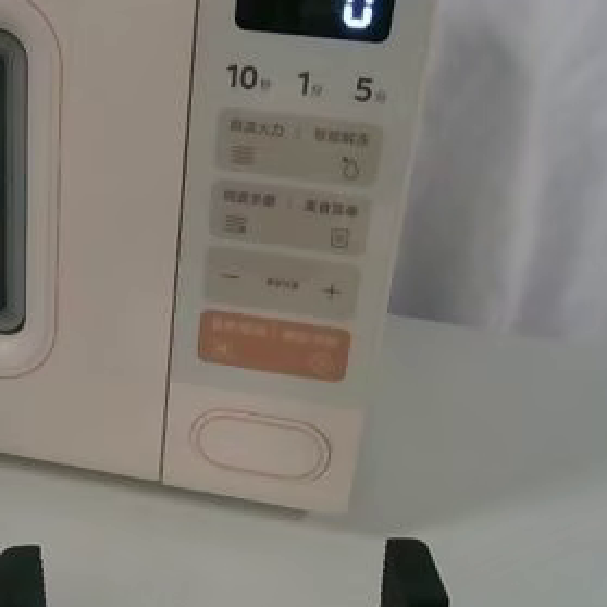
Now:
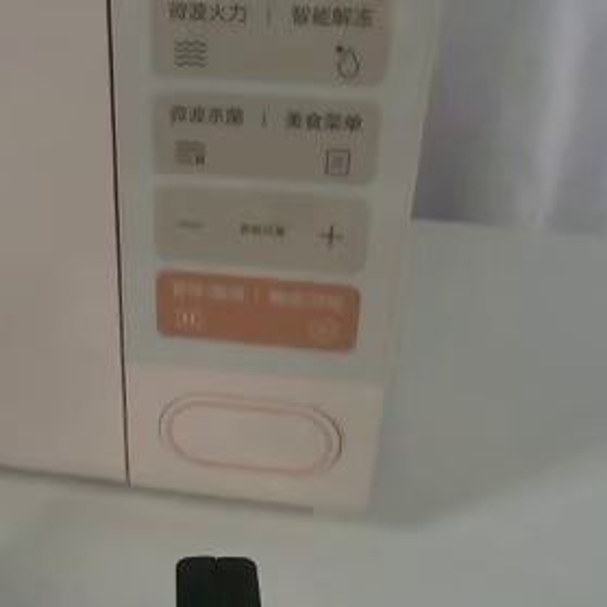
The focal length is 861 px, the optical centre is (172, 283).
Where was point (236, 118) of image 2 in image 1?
[270, 202]
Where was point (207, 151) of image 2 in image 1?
[248, 223]
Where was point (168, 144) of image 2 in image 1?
[220, 217]
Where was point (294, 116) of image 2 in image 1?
[311, 203]
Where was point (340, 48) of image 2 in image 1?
[346, 159]
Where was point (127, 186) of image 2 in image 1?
[187, 245]
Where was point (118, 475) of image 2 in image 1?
[153, 474]
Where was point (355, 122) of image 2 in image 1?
[353, 211]
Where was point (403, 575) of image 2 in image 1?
[372, 568]
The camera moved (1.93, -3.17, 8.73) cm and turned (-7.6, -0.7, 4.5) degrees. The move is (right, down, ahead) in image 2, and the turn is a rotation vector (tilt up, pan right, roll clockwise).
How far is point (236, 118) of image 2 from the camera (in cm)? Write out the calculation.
Same point in image 1: (270, 202)
Lens distortion: small
With the camera's turn undone = (270, 202) rotated by (7.6, 0.7, -4.5) degrees = (272, 76)
Shift in y = 76 − 118 = -42 px
Pixels from centre = 76 − 283 = -207 px
Depth = (focal length × move down − pixels from centre × move ahead) ÷ shift = (861 × (-3.17) − (-207) × 8.73) ÷ (-42) = (-2729.37 − (-1807.11)) ÷ (-42) = -922.26 ÷ (-42) = 22.0 cm
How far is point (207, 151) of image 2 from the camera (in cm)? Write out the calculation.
Same point in image 1: (248, 223)
Lens distortion: small
With the camera's turn undone = (248, 223) rotated by (7.6, 0.7, -4.5) degrees = (251, 100)
Shift in y = 100 − 151 = -51 px
Pixels from centre = 100 − 283 = -183 px
Depth = (focal length × move down − pixels from centre × move ahead) ÷ shift = (861 × (-3.17) − (-183) × 8.73) ÷ (-51) = (-2729.37 − (-1597.59)) ÷ (-51) = -1131.78 ÷ (-51) = 22.2 cm
